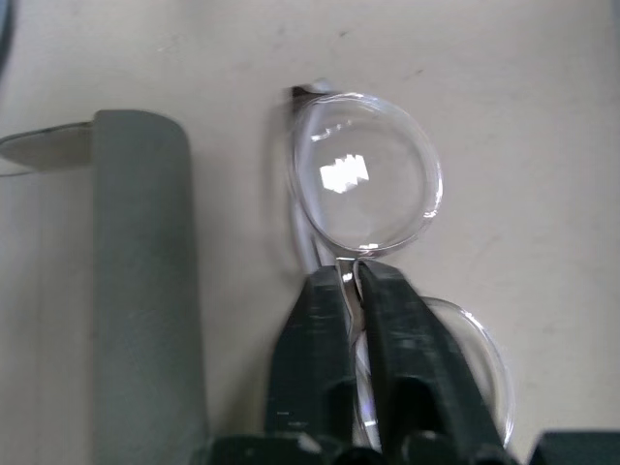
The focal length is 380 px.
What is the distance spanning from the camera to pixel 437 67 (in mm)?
145

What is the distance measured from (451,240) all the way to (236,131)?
8.6cm

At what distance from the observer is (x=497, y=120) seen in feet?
0.456

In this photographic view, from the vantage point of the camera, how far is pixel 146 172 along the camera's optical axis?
4.61 inches

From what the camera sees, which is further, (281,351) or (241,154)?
(241,154)

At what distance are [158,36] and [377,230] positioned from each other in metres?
0.117

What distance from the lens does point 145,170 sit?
11.7 cm

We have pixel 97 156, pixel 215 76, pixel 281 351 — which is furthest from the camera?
pixel 215 76

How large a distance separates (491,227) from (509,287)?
21 millimetres

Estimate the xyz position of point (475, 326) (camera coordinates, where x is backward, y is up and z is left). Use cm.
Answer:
(-12.5, -3.0, -5.4)

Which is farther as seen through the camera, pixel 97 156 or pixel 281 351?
pixel 97 156

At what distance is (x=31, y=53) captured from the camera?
0.154 meters

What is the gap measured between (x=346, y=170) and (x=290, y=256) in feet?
0.111

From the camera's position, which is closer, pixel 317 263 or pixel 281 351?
pixel 281 351

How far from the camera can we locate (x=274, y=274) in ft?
0.411

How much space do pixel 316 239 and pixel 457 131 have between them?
6.7cm

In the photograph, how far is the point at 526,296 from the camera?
0.127 metres

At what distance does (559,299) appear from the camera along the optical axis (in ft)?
0.411

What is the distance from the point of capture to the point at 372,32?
0.150 meters

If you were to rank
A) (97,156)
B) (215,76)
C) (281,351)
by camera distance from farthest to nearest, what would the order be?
(215,76)
(97,156)
(281,351)

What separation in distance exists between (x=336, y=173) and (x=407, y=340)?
0.070 metres

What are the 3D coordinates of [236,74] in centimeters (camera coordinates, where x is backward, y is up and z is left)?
(-14.8, 6.2, 2.8)

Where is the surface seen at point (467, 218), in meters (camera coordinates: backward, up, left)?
(-0.133, 0.006, -0.055)
